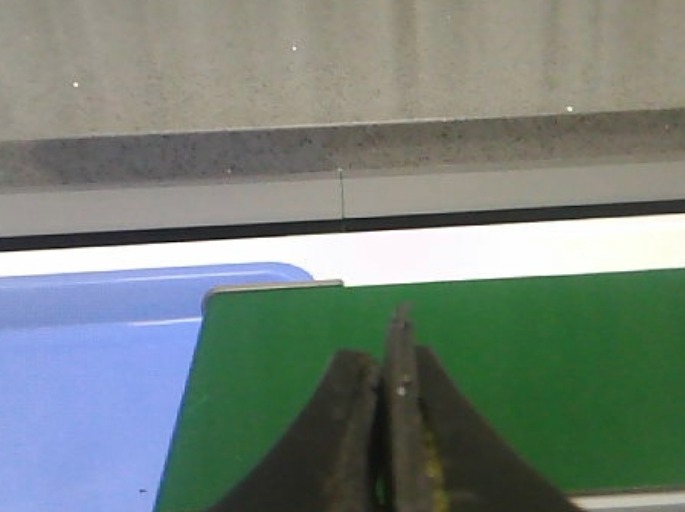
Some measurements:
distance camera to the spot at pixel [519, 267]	54.8 cm
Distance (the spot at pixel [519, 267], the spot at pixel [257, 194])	21.0 cm
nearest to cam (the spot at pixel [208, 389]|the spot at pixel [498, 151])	The spot at pixel [208, 389]
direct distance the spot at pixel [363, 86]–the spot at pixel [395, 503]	56.3 cm
